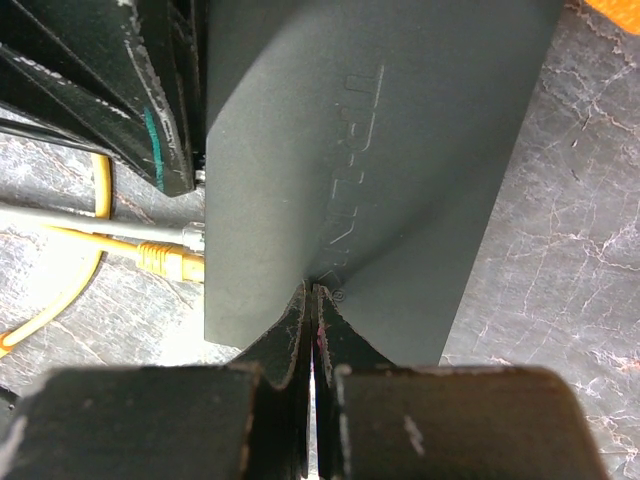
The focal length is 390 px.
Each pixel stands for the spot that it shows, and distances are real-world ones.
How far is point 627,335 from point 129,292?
23.4 cm

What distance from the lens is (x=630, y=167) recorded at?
14.2 cm

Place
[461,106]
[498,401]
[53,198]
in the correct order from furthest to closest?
[53,198]
[461,106]
[498,401]

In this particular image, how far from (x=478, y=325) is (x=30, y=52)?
0.610ft

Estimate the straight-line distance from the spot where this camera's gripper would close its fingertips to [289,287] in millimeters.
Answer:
10

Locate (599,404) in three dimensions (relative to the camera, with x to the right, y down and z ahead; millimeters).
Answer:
(137, 79, 188)

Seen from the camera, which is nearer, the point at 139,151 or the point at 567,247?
the point at 139,151

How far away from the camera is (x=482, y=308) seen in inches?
6.86

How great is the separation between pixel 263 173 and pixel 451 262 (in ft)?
0.240

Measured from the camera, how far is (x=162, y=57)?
0.311 feet

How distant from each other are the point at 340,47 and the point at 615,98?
9.8 cm

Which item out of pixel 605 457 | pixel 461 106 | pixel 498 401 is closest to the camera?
pixel 498 401

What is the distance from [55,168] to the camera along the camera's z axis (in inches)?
6.80

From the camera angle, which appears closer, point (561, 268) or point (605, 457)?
point (561, 268)

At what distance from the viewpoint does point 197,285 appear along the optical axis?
0.189 metres

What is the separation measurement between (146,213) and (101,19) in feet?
0.345

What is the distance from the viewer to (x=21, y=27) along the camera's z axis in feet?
0.297

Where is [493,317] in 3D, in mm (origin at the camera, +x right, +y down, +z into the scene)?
(79, 34, 176)

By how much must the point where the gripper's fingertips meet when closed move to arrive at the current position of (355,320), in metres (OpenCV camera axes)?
(0.017, 0.011, 0.006)

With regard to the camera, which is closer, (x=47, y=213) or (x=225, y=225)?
(x=225, y=225)

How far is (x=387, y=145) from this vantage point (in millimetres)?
125

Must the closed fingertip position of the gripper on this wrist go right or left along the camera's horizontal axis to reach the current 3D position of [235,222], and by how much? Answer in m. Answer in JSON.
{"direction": "left", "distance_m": 0.028}

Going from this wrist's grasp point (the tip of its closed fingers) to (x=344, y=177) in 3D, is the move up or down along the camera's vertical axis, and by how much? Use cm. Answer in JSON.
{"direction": "up", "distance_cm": 4.2}

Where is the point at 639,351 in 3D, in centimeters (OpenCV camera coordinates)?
(14.4, 4.9, 17.3)

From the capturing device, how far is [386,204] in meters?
0.133

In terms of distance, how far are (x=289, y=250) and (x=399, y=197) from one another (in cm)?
4.4

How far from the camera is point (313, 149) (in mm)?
129
